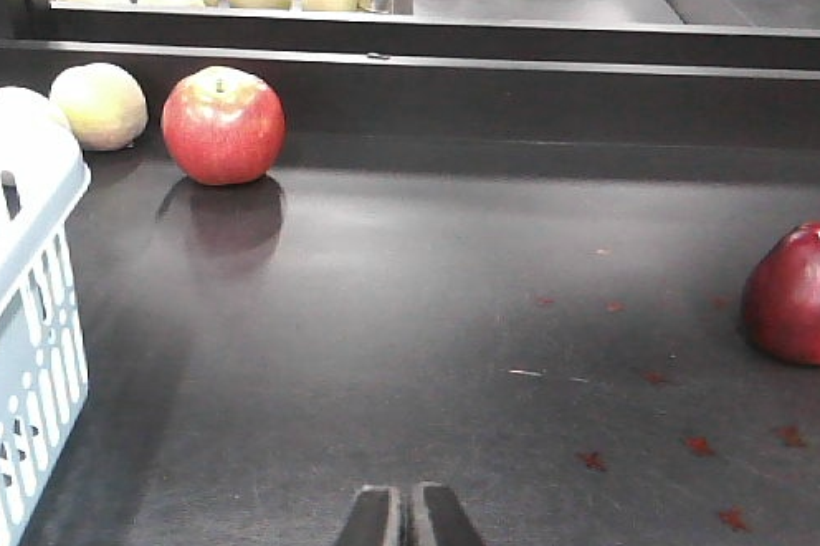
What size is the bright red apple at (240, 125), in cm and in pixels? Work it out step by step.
Actual span ≈ 9.9 cm
Edges: (162, 125), (285, 125)
Apparent span = 285 - 162 = 123 px
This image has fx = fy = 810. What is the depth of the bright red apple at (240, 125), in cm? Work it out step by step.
Depth = focal length * actual span / apparent span = 810 * 9.9 / 123 = 65.2 cm
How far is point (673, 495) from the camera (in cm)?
43.1
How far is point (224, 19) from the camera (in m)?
0.855
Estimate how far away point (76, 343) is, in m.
0.432
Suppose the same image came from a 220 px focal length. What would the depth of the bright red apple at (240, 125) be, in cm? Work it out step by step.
Depth = focal length * actual span / apparent span = 220 * 9.9 / 123 = 17.7 cm
